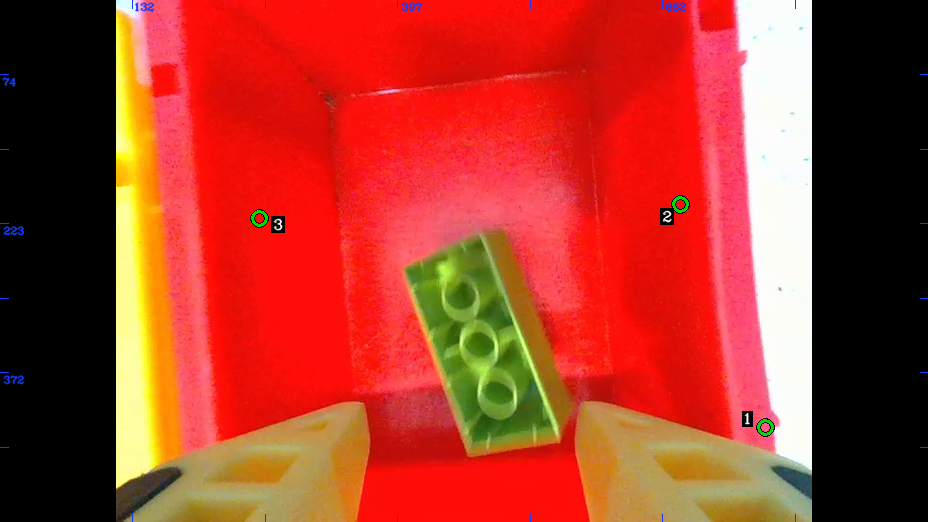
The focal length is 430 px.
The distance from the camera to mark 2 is 9 cm.
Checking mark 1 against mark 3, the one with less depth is mark 1.
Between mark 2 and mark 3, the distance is 10 cm.
